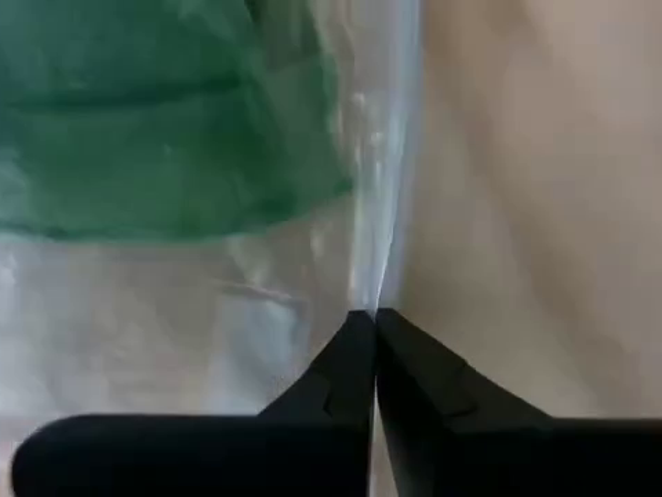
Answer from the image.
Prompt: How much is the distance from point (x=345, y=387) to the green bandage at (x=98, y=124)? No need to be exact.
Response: 101 millimetres or so.

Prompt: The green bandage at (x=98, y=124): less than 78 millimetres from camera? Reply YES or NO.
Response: NO

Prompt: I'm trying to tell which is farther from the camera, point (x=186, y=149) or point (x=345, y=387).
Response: Looks like point (x=186, y=149).

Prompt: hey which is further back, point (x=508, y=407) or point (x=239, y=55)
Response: Point (x=239, y=55) is further.

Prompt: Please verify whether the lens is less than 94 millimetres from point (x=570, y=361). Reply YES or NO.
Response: NO

